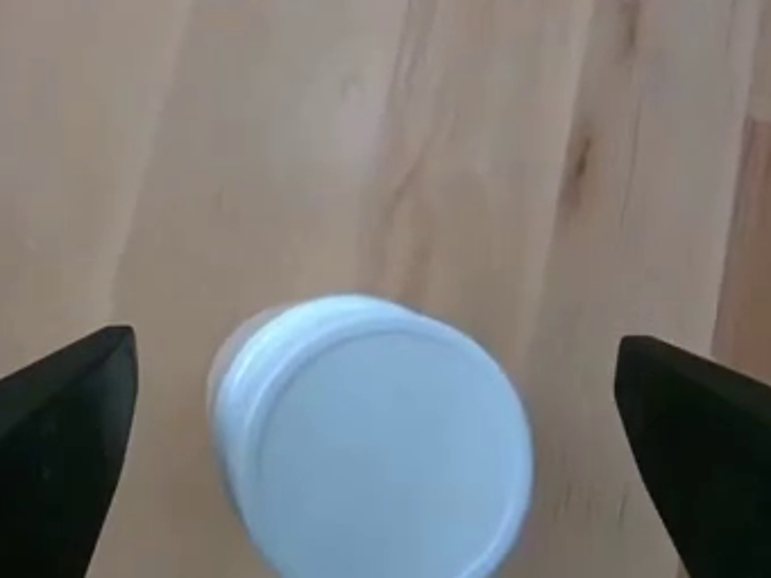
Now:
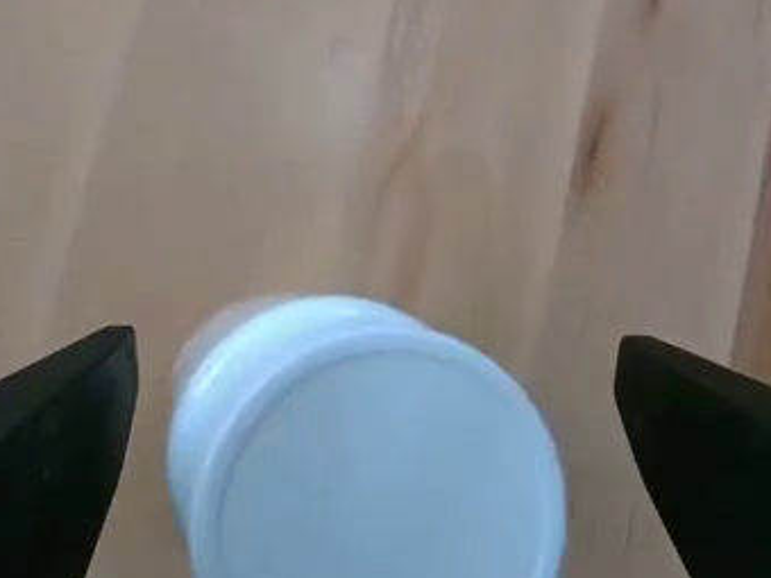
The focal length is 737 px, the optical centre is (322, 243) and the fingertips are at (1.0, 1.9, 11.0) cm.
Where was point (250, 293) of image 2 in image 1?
[277, 302]
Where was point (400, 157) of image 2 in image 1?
[405, 182]
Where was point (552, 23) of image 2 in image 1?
[539, 59]
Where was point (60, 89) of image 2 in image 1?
[110, 128]
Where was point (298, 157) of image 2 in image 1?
[316, 184]
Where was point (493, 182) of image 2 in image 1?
[489, 203]
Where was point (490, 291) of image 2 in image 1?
[489, 300]
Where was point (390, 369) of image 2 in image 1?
[387, 347]
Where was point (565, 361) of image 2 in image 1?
[559, 360]
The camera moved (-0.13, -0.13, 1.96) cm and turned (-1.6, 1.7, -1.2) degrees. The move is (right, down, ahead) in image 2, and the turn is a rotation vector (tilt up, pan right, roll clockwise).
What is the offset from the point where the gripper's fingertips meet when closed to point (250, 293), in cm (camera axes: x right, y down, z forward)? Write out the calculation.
In image 1: (277, 302)
Lens distortion: small
With the camera's turn undone = (277, 302) rotated by (1.6, -1.7, 1.2) degrees = (254, 280)
Disparity in y = 280 - 293 = -13 px
Pixels from centre = 280 - 243 = 37 px
Depth = (focal length · move down - pixels from centre · move ahead) / disparity = (737 · (-0.13) - 37 · 1.96) / (-13) = (-95.81 - 72.52) / (-13) = -168.33 / (-13) = 12.9 cm
Right of the camera = (x - centre x) · depth / focal length = (250 - 322) · 12.9 / 737 = -1.3 cm
Down from the camera = (y - centre y) · depth / focal length = (293 - 243) · 12.9 / 737 = 0.9 cm
From the fingertips = (right, down, depth) - fingertips = (-1.3, 0.9, 12.9) - (1.0, 1.9, 11.0) = (-2.3, -1.0, 1.9) cm
Is that point where the fingertips would close? no
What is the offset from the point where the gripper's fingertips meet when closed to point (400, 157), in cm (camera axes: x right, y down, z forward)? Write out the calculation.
In image 1: (405, 182)
Lens distortion: small, but there's too little parallax to triangulate reliably
Depth by eye ≈ 14.2 cm
Right of the camera = (x - centre x) · depth / focal length = (400 - 322) · 14.2 / 737 = 1.5 cm
Down from the camera = (y - centre y) · depth / focal length = (157 - 243) · 14.2 / 737 = -1.7 cm
From the fingertips = (right, down, depth) - fingertips = (1.5, -1.7, 14.2) - (1.0, 1.9, 11.0) = (0.5, -3.6, 3.2) cm
Is that point where the fingertips would close? no
